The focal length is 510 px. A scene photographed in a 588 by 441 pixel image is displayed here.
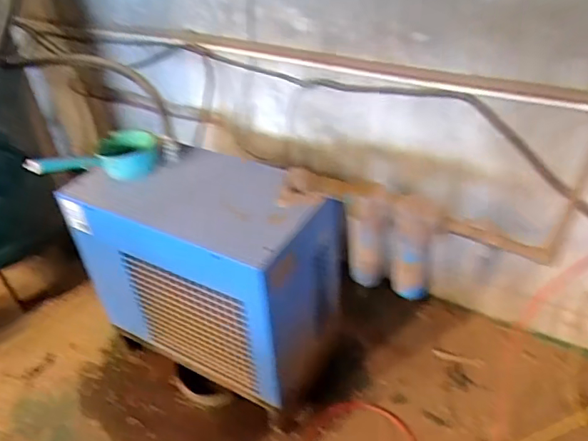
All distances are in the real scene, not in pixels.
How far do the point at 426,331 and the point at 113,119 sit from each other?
1.69 m

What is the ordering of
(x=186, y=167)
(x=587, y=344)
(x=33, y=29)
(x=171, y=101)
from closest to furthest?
(x=186, y=167), (x=587, y=344), (x=171, y=101), (x=33, y=29)

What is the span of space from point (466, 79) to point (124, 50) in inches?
56.16

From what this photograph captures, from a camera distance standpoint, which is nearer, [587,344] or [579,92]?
[579,92]

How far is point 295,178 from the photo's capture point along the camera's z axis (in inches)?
51.10

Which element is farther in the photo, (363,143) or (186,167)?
(363,143)

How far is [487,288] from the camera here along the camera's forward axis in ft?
5.68

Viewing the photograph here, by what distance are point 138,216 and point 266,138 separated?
1.981 ft

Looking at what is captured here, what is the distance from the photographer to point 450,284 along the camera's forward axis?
178.7 centimetres

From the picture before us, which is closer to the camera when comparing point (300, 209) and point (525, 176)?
point (300, 209)

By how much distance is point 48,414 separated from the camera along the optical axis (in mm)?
1633

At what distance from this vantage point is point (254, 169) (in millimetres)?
1437

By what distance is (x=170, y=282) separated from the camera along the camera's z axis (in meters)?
1.36

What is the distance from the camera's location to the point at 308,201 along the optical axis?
4.233 ft

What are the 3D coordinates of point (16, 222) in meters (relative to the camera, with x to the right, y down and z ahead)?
(-1.013, 0.009, 1.851)

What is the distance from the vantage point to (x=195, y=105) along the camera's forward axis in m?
2.01

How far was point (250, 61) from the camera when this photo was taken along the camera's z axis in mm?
1755

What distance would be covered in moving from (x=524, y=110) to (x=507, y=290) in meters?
0.59

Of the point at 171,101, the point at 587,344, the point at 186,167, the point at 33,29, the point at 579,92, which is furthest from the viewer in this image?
the point at 33,29

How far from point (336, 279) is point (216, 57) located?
92.8cm

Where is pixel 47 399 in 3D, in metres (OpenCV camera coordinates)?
(-0.818, 0.593, 1.681)

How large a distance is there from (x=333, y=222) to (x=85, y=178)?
0.70 metres

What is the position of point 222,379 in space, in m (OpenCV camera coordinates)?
(-0.218, 0.484, 1.537)
